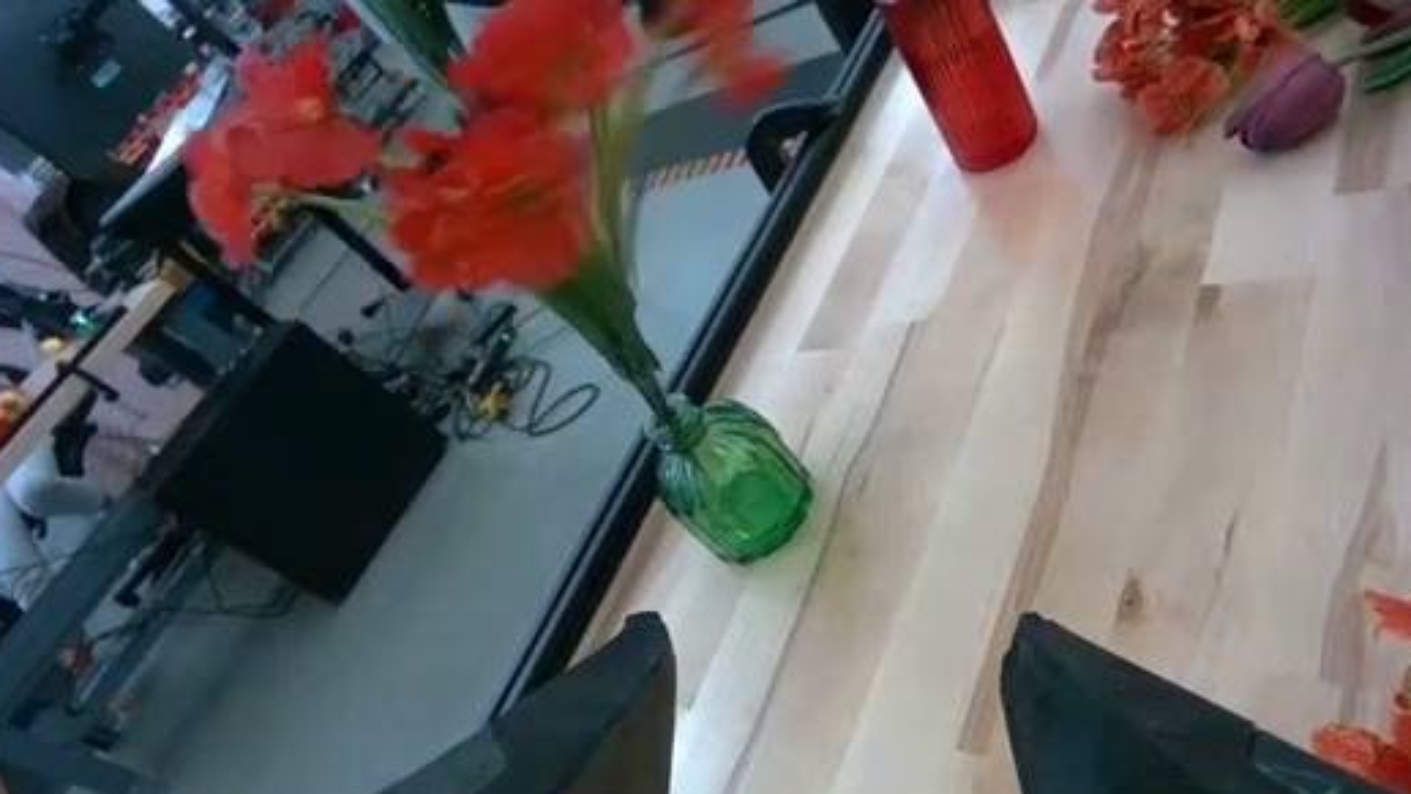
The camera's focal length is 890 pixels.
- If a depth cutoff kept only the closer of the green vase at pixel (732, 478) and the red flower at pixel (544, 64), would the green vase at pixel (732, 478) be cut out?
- Yes.
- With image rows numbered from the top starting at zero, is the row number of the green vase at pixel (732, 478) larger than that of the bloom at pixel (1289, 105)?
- Yes.
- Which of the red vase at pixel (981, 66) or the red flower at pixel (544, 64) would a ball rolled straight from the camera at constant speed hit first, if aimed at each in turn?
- The red flower.
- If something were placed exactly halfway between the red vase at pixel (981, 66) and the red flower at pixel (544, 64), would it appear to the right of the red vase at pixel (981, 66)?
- No.
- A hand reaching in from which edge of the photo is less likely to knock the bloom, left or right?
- Left.
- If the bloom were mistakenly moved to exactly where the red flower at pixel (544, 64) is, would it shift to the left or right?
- Left.
